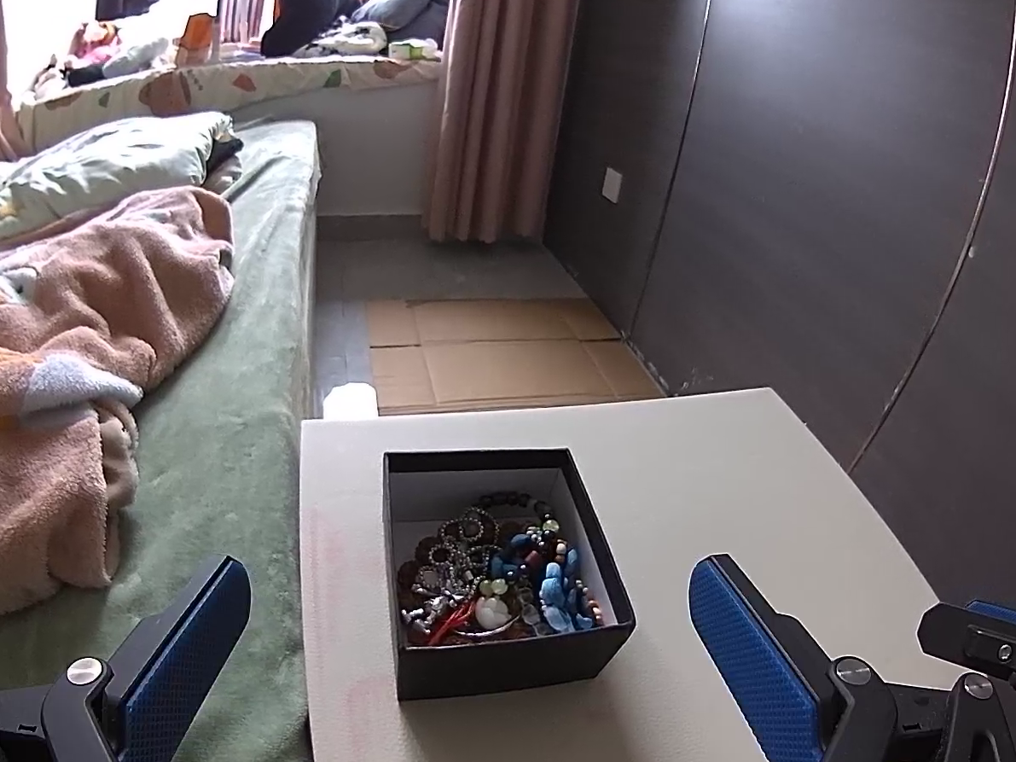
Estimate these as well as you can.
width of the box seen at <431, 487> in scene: 112 mm
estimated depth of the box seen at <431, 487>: 285 mm
